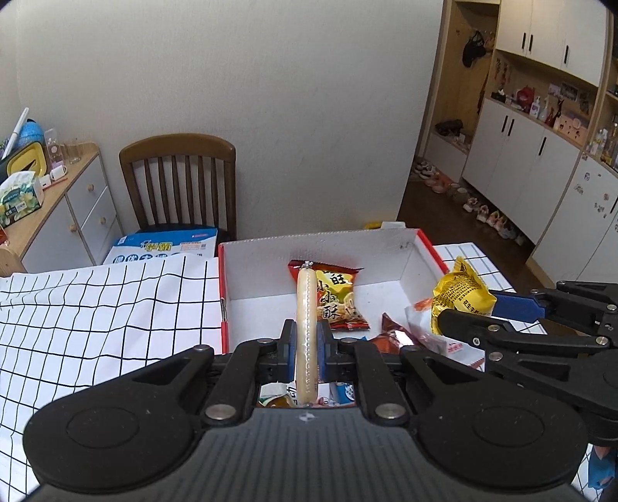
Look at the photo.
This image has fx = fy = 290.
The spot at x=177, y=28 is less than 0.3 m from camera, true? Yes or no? No
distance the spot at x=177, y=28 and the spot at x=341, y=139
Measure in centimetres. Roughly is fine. 73 cm
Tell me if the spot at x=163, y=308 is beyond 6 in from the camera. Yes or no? Yes
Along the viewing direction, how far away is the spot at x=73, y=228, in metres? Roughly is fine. 0.64 m
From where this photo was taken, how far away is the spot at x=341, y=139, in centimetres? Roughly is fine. 105 cm
